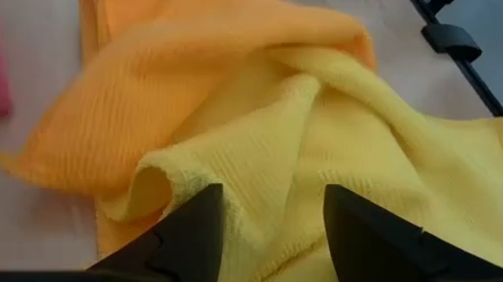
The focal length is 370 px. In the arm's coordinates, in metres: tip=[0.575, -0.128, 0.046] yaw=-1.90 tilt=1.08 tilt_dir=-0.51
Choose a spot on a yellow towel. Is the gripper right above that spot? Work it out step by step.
Yellow towel: pixel (336, 160)
Going straight down, the gripper lands at: (273, 214)
Offset right in the image ≈ 0.026 m
Offset up in the image ≈ 0.027 m
Image right, in the arm's axes = (cos(yaw), sin(yaw)) = (cos(-1.90), sin(-1.90)) = (-0.323, -0.946)
Image up, in the arm's axes = (-sin(yaw), cos(yaw)) = (0.946, -0.323)
Move = offset right * image right + offset up * image up = 0.026 * (-0.323, -0.946) + 0.027 * (0.946, -0.323) = (0.017, -0.033) m
Goal = tip + move = (0.575, -0.128) + (0.017, -0.033) = (0.592, -0.161) m
Length of the move = sqrt(0.017^2 + (-0.033)^2) = 0.037 m
Lined up (within 0.02 m)? 0.037 >= 0.02, so no
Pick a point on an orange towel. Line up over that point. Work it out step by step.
Orange towel: pixel (165, 69)
Going straight down, the gripper lands at: (273, 214)
Offset right in the image ≈ -0.041 m
Offset up in the image ≈ 0.043 m
Image right, in the arm's axes = (cos(yaw), sin(yaw)) = (cos(-1.90), sin(-1.90)) = (-0.323, -0.946)
Image up, in the arm's axes = (-sin(yaw), cos(yaw)) = (0.946, -0.323)
Move = offset right * image right + offset up * image up = -0.041 * (-0.323, -0.946) + 0.043 * (0.946, -0.323) = (0.054, 0.025) m
Goal = tip + move = (0.575, -0.128) + (0.054, 0.025) = (0.629, -0.103) m
Length of the move = sqrt(0.054^2 + 0.025^2) = 0.060 m
Lined up before the move (within 0.02 m)? 0.060 >= 0.02, so no
